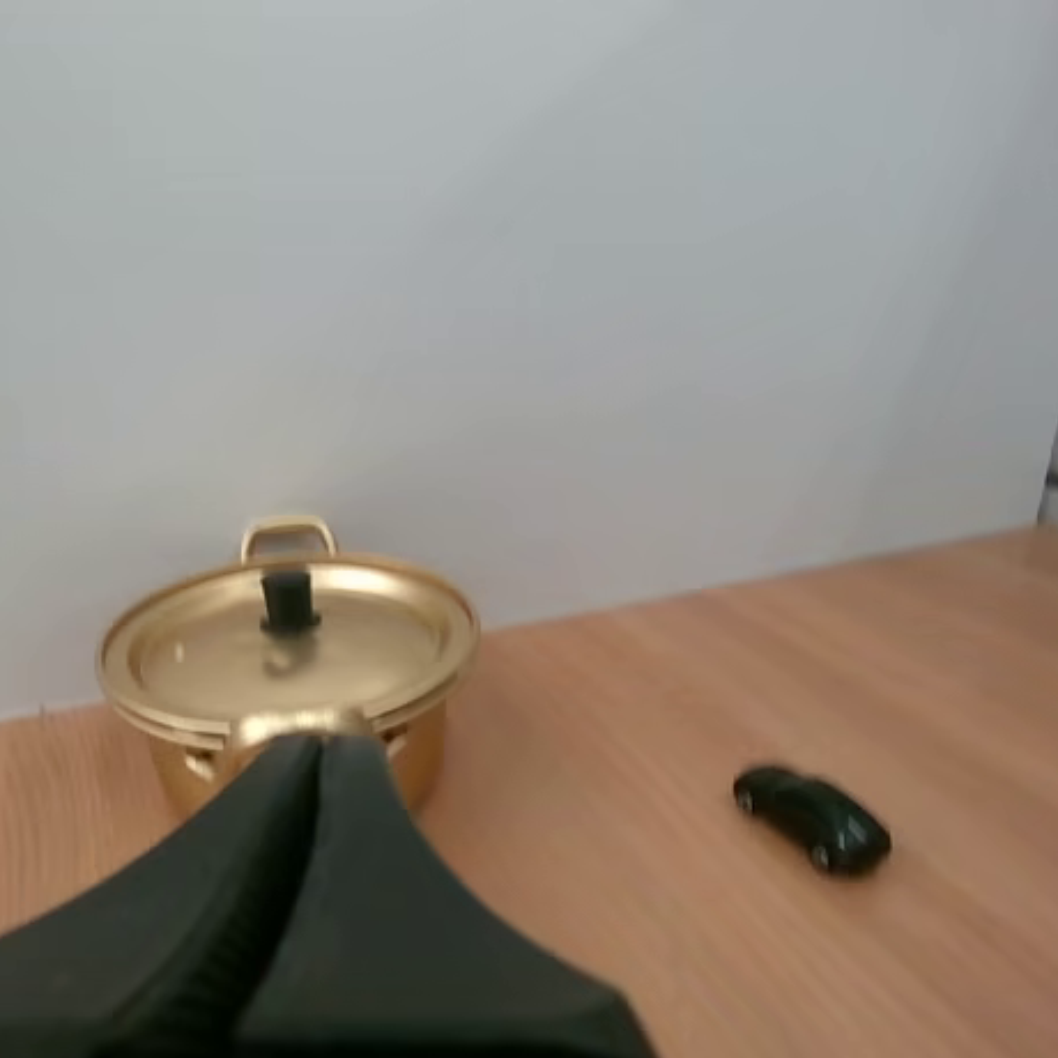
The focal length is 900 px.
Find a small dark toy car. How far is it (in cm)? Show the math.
Pixel: (813, 819)
Edge pixels: (752, 768), (877, 866)
Size in the image = √((877 - 752)² + (866 - 768)²) = 159 px
Actual size ≈ 6.2 cm
Depth = focal length · actual size / size in the image = 900 · 6.2 / 159 = 35.1 cm
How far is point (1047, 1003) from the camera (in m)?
0.292
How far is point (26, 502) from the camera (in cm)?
44.6
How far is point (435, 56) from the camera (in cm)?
43.5
